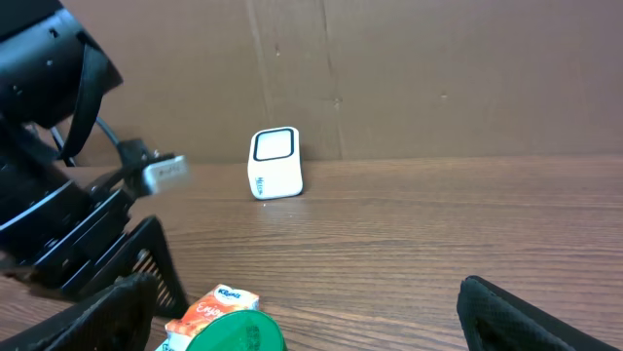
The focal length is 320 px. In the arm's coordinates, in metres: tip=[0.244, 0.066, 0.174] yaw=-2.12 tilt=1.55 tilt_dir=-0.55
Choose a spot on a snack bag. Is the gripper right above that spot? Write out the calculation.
Snack bag: pixel (226, 300)
Where the gripper would land: below the picture
Error right in the picture ≈ -0.104 m
Error up in the picture ≈ 0.147 m
Picture right, in the arm's axes = (cos(yaw), sin(yaw)) = (cos(-2.12), sin(-2.12)) = (-0.522, -0.853)
Picture up, in the arm's axes = (-sin(yaw), cos(yaw)) = (0.853, -0.522)
Move = error right × picture right + error up × picture up = -0.104 × (-0.522, -0.853) + 0.147 × (0.853, -0.522) = (0.180, 0.012) m
New position = tip + move = (0.244, 0.066) + (0.180, 0.012) = (0.424, 0.078) m
Length of the move = √(0.180² + 0.012²) = 0.180 m
Lined up (within 0.02 m)? 0.180 ≥ 0.02, so no
